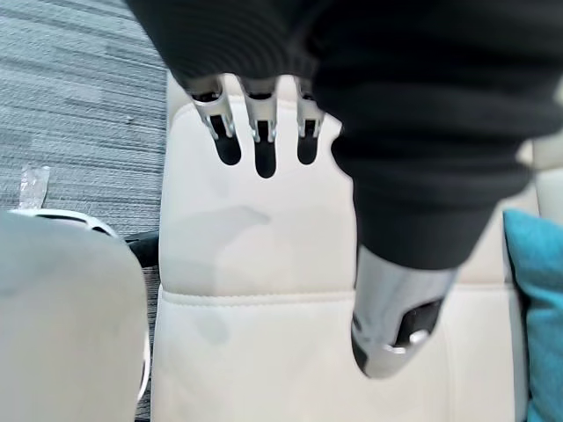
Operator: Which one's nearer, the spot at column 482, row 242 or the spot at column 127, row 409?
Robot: The spot at column 127, row 409.
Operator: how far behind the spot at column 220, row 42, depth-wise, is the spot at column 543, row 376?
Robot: 0.304 metres.
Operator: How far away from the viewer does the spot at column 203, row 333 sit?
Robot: 0.239 metres.
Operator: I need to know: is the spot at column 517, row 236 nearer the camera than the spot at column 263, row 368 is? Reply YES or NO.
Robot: NO.
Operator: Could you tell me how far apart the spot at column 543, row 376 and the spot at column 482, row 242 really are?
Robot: 0.202 metres.
